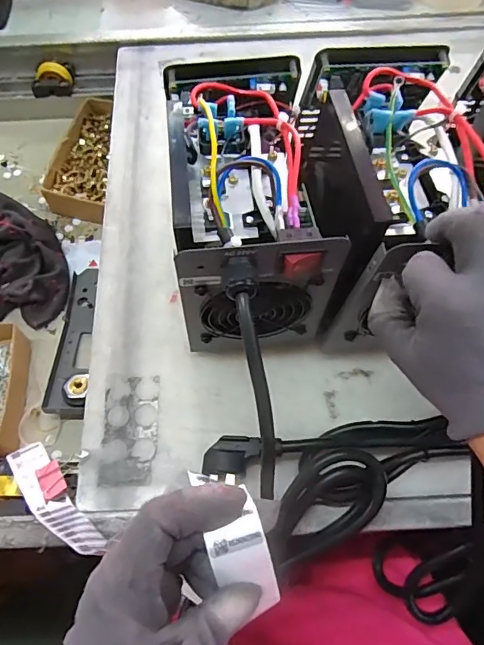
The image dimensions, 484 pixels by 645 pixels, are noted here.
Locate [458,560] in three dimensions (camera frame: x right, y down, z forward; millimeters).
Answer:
(172, 190, 378)

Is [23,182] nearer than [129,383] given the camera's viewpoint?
No

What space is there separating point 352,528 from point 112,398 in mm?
225

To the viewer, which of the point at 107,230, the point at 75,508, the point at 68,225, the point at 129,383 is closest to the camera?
the point at 75,508

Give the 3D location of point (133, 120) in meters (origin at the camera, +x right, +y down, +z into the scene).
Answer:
(-0.137, -0.254, 0.577)

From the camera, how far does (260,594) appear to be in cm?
24.5

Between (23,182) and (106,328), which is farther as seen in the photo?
(23,182)

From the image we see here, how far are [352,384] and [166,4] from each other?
61.5cm

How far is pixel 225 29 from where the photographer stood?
0.650 metres

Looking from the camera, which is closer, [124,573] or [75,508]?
[124,573]

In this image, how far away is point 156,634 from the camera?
0.704 ft

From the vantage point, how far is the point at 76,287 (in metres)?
0.549

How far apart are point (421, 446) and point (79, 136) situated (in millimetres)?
567

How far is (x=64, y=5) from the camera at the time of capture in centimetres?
67.4

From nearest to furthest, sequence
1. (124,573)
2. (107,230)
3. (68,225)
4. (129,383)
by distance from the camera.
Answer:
(124,573)
(129,383)
(107,230)
(68,225)

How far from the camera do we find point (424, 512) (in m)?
0.374

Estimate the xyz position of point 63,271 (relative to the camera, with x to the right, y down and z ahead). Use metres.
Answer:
(-0.215, -0.061, 0.550)

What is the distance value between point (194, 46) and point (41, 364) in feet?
1.550

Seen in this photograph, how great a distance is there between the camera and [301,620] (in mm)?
437

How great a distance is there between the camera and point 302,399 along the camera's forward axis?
1.394 ft

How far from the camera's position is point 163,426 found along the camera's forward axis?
1.332ft

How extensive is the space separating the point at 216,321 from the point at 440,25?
595mm

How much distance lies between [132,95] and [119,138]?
0.250ft
